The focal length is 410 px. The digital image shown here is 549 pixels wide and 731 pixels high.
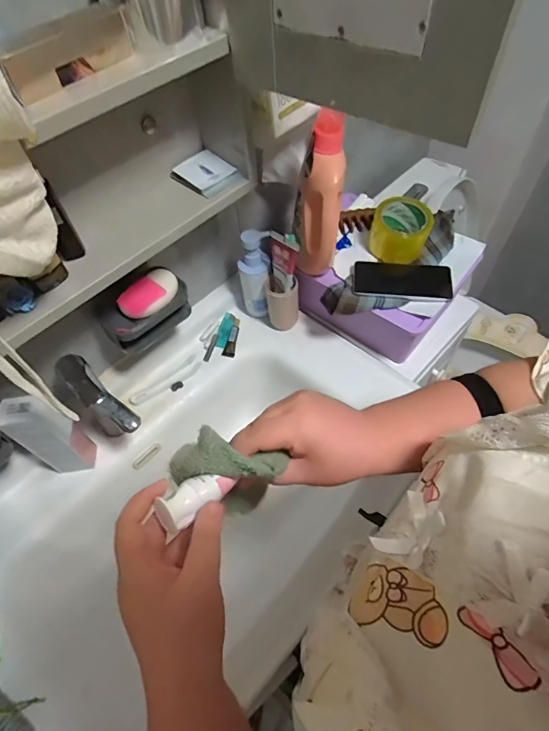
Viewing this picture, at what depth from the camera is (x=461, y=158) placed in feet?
4.339

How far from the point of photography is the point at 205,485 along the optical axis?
29.3 centimetres

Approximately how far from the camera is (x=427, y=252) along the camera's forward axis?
2.434 ft

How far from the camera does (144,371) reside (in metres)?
0.763

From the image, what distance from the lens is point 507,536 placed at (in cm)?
20.5

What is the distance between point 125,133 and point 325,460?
0.466m

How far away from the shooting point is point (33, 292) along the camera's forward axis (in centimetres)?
46.0

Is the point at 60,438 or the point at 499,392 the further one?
the point at 60,438

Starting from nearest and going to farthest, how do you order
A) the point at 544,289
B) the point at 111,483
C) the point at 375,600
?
1. the point at 375,600
2. the point at 111,483
3. the point at 544,289

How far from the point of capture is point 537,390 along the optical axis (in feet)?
1.072

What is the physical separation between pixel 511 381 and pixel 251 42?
0.414m

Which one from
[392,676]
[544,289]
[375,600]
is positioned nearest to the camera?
[392,676]

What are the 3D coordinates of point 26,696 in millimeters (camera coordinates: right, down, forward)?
(-310, 415, 508)

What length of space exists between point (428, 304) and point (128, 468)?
576 millimetres

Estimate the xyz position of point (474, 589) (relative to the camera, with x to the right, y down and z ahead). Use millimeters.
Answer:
(94, 105, 188)

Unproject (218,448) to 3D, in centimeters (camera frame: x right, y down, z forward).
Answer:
(-4.0, 6.0, 29.3)

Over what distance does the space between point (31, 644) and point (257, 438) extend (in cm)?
53.2

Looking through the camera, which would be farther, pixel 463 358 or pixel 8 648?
pixel 463 358

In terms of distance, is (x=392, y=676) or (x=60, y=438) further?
(x=60, y=438)

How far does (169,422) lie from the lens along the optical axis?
2.394 ft

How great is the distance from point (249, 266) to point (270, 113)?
247 mm

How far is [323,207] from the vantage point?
2.007 ft

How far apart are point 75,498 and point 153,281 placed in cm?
38.3
